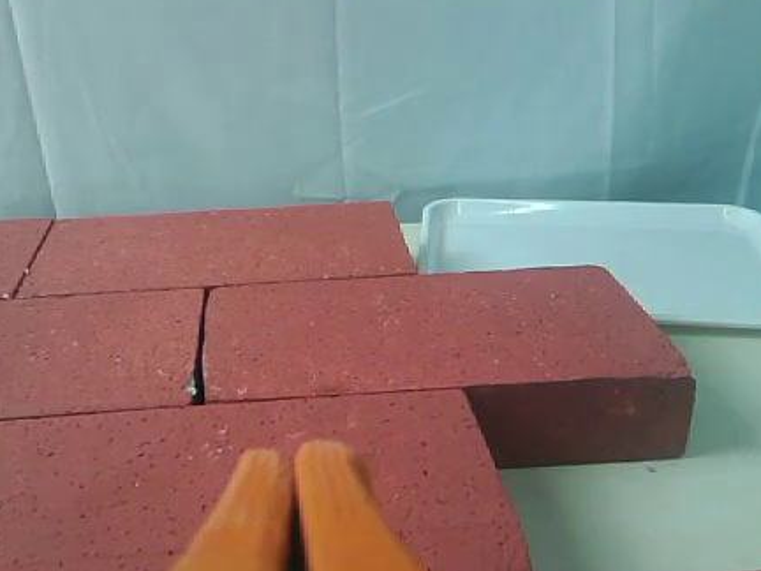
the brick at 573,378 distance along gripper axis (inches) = 11
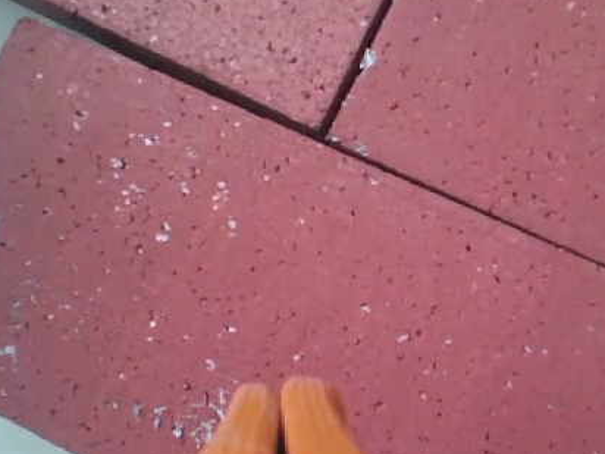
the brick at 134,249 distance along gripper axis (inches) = 4
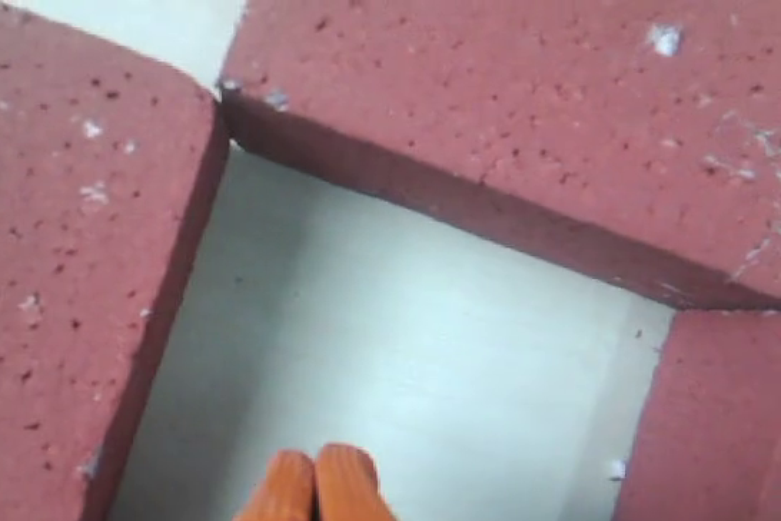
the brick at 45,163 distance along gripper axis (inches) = 1
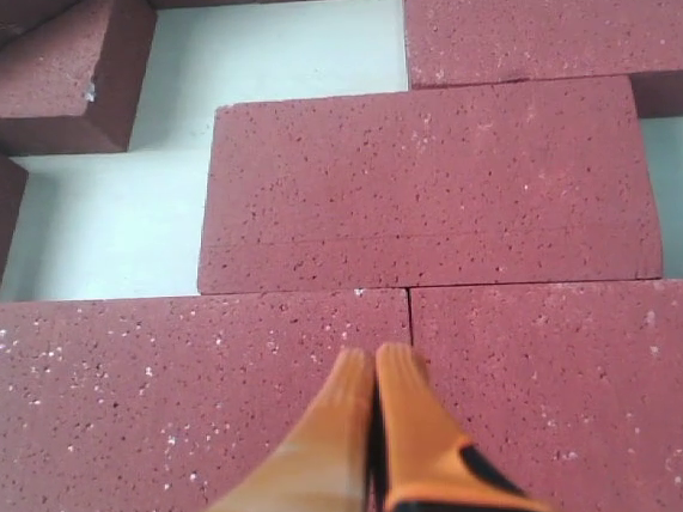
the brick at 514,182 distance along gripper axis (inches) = 8
